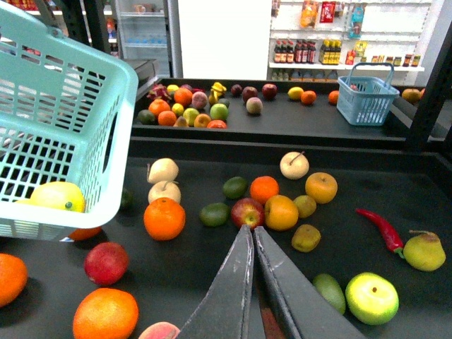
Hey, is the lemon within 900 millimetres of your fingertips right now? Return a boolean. true
